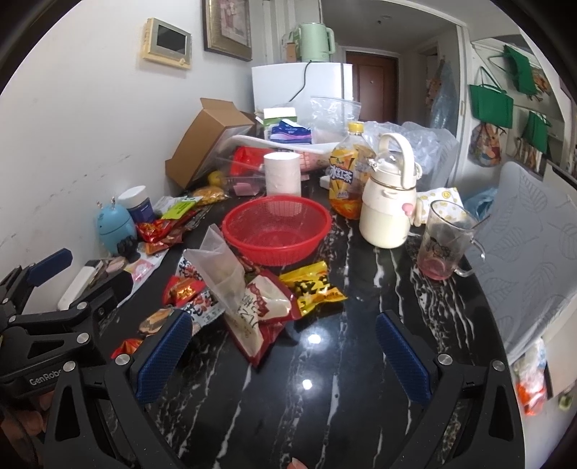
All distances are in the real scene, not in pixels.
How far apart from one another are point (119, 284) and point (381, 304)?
29.8 cm

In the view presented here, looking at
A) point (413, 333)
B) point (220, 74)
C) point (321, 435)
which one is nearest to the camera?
point (321, 435)

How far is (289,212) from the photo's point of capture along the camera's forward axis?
0.44 m

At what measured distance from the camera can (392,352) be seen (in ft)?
0.29

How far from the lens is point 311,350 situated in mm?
236

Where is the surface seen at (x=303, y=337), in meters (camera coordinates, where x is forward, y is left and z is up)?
(0.251, -0.024, -0.110)

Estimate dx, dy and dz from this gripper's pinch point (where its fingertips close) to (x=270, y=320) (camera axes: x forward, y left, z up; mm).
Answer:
(107, 16, -46)

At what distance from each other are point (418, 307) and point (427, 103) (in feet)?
8.11

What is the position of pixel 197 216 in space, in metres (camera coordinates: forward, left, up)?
(0.507, 0.209, 0.073)

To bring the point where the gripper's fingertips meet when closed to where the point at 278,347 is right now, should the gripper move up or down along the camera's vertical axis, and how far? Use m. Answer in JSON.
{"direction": "down", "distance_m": 0.082}

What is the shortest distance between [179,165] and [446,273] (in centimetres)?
68.2

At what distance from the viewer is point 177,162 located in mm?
554

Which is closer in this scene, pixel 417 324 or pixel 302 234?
pixel 417 324

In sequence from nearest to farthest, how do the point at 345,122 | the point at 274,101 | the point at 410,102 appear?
the point at 345,122, the point at 274,101, the point at 410,102

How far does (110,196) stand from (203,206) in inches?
9.82

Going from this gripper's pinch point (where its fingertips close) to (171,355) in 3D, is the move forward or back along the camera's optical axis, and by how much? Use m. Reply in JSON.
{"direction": "back", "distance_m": 0.047}

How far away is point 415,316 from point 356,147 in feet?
1.03

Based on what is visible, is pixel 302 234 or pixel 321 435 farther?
pixel 302 234

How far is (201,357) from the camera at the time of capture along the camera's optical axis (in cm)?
23.0

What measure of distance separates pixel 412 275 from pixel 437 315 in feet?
0.28

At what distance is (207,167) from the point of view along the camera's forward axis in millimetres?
609

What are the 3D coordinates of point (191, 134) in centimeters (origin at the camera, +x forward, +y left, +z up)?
(50.0, 24.6, 29.7)

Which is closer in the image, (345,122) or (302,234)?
(302,234)

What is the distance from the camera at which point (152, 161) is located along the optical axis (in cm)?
51.7

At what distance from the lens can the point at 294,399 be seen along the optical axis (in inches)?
7.46

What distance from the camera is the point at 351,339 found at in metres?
0.24

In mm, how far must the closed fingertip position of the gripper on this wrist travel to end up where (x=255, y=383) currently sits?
138
